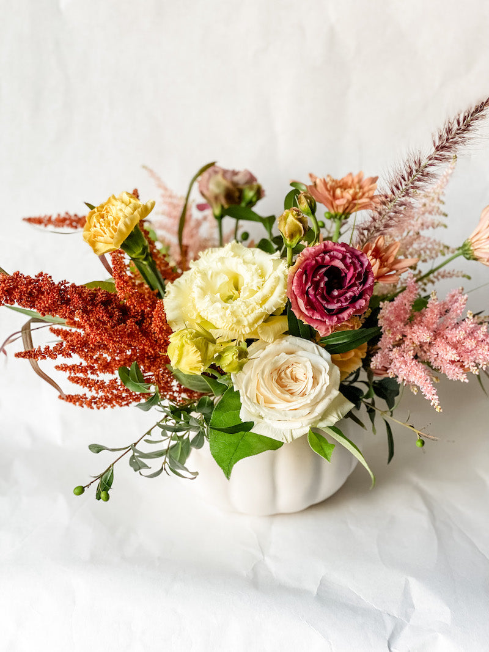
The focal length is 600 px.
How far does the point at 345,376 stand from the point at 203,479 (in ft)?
0.71

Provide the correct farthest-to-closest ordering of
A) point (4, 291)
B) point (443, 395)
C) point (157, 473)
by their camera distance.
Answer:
point (443, 395)
point (157, 473)
point (4, 291)

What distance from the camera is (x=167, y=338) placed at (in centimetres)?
58

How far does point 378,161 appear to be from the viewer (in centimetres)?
90

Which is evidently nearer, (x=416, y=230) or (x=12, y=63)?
(x=416, y=230)

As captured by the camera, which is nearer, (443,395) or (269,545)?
(269,545)

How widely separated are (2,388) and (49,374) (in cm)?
9

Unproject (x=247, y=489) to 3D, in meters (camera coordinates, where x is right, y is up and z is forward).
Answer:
(0.00, -0.18, 0.68)

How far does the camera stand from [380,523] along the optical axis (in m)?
0.71

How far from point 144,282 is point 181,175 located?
1.11ft

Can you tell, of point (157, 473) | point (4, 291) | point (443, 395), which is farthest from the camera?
point (443, 395)

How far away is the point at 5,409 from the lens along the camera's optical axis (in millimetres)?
988

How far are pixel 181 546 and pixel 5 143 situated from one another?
26.0 inches

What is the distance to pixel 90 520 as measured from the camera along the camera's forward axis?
752mm

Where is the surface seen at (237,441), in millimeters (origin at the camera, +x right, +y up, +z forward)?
(-7, -112, 581)

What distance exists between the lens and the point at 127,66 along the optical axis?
2.98 ft

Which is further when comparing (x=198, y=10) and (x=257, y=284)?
(x=198, y=10)

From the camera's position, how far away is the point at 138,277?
68 centimetres

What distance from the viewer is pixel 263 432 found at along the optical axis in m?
0.55

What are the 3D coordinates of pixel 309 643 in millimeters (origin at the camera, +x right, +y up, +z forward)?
(63, -307, 578)

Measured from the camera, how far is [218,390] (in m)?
0.60

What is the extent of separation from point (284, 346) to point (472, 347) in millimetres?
172

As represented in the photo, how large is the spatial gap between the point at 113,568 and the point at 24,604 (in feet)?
0.32
